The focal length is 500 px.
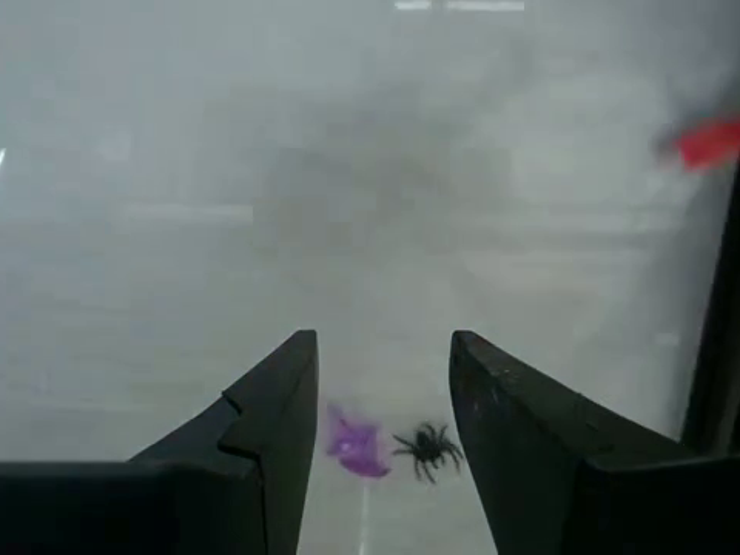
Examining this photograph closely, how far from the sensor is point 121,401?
0.242 meters

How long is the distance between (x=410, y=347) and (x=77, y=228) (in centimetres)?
15.6

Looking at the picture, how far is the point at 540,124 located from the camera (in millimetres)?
200

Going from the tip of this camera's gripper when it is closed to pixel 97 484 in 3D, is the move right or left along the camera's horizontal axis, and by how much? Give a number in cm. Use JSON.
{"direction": "left", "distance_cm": 2.4}

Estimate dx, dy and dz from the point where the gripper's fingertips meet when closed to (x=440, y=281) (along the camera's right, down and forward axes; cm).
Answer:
(2.4, -1.7, 11.0)

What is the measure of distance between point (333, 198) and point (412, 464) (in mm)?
135

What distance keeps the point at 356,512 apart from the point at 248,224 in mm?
157

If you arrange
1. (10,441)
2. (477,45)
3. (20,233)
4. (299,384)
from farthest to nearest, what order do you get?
(10,441) > (20,233) > (477,45) > (299,384)

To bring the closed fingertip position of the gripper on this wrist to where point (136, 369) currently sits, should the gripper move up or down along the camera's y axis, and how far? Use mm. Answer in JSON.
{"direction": "down", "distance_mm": 26}

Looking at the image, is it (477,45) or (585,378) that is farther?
(585,378)

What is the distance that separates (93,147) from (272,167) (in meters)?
0.076

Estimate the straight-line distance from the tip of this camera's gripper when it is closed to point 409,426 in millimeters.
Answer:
144

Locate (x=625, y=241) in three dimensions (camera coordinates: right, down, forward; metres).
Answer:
(0.105, -0.015, 0.213)

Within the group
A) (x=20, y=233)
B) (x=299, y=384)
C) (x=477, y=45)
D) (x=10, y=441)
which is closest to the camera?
(x=299, y=384)

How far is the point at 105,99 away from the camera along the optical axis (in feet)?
0.652

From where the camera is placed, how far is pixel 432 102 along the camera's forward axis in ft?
0.649

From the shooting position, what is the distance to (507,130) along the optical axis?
200mm

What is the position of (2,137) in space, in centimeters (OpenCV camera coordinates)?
(-15.5, -5.9, 20.4)

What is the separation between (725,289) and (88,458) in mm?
307

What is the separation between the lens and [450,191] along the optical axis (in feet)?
0.683

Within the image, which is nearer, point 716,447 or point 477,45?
point 477,45

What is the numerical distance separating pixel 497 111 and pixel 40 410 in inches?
10.05

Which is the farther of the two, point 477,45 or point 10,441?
point 10,441

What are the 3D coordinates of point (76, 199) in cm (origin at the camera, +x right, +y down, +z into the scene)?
(-12.7, -3.4, 21.1)

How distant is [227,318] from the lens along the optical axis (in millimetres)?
227

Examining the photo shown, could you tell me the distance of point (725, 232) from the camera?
21.0cm

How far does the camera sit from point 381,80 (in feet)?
0.642
